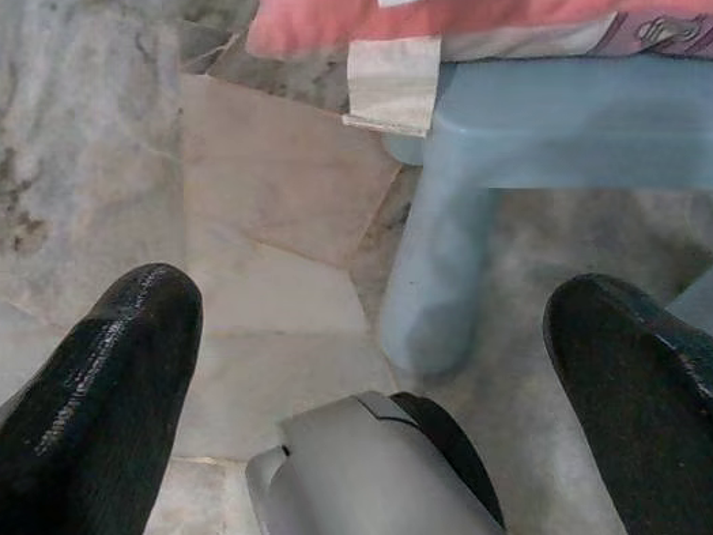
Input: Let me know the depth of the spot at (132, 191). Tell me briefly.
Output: The estimated depth of the spot at (132, 191) from the camera is 0.680 m.
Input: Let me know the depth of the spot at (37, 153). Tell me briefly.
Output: The estimated depth of the spot at (37, 153) from the camera is 0.717 m.
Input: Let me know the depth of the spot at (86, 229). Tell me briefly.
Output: The estimated depth of the spot at (86, 229) from the camera is 0.652 m.
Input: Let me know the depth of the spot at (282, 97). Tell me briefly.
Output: The estimated depth of the spot at (282, 97) from the camera is 0.757 m.
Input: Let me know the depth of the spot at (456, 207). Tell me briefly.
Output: The estimated depth of the spot at (456, 207) from the camera is 0.348 m.
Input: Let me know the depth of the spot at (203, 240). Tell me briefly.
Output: The estimated depth of the spot at (203, 240) from the camera is 0.641 m.
